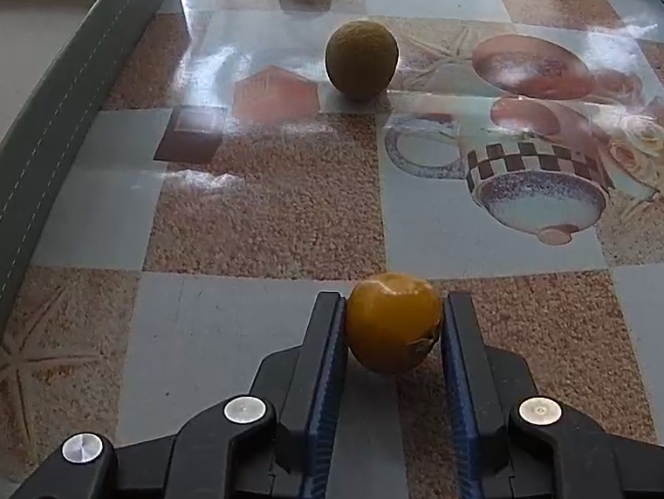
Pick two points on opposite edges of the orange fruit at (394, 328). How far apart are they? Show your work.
Physical size ≈ 2.3 cm
Opposite edges: (394, 272), (394, 375)
Size in the image = 375 - 272 = 103 px
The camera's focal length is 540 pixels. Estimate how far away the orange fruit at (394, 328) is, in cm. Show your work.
Depth = focal length · physical size / size in the image = 540 · 2.3 / 103 = 12.1 cm
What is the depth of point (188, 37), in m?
0.203
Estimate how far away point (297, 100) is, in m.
0.185
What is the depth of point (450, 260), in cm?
14.9
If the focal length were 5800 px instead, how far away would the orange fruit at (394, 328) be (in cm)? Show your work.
Depth = focal length · physical size / size in the image = 5800 · 2.3 / 103 = 129.5 cm
